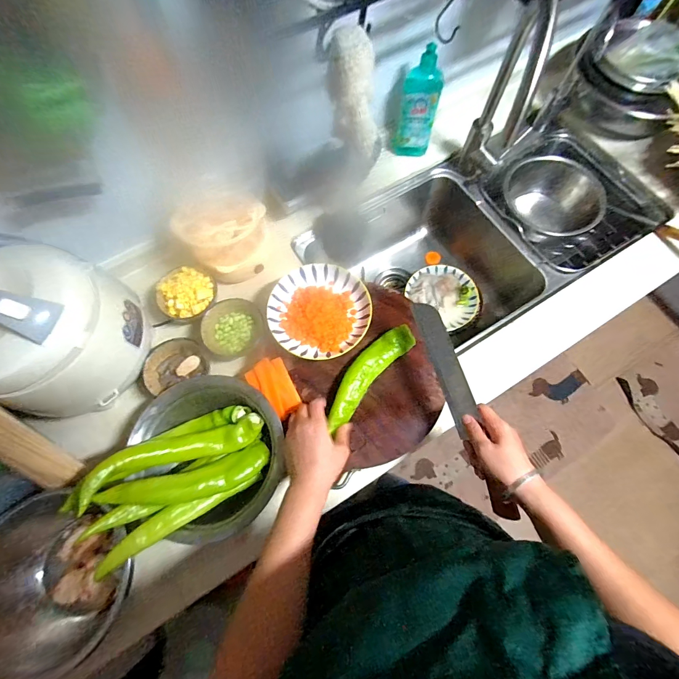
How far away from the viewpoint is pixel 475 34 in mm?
716

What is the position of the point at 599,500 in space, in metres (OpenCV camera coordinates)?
(0.939, 0.579, 1.278)

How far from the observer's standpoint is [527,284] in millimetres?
764

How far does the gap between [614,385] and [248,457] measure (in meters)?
1.464

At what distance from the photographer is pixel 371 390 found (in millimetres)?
583

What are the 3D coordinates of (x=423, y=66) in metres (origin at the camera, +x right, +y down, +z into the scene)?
(0.151, -0.489, 0.636)

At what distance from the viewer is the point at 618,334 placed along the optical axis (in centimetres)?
138.6

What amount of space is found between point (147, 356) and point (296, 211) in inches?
15.84

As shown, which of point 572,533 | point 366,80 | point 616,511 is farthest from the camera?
point 616,511

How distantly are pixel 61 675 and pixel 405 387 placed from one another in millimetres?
670

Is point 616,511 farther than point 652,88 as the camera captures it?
Yes

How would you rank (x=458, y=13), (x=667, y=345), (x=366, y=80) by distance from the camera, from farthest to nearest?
1. (x=667, y=345)
2. (x=458, y=13)
3. (x=366, y=80)

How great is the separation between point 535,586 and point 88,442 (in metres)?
0.685

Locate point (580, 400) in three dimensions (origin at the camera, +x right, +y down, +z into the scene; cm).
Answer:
(93.5, 23.8, 137.2)

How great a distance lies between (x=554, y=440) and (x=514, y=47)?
4.151 ft

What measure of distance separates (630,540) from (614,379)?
566mm

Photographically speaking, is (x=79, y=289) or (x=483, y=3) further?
(x=483, y=3)

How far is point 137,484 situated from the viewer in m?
0.487

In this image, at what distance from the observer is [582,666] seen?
204mm

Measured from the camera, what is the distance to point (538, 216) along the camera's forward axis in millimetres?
854

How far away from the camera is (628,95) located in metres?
0.734

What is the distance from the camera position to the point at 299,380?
0.589 m

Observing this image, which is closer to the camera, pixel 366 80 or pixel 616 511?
pixel 366 80
